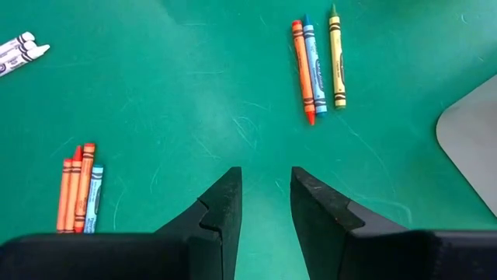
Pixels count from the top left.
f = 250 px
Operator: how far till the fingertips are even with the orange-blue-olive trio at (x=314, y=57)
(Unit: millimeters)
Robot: 132
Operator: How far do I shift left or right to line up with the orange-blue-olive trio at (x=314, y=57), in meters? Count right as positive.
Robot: +0.048
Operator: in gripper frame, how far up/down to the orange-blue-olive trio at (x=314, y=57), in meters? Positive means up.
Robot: +0.044
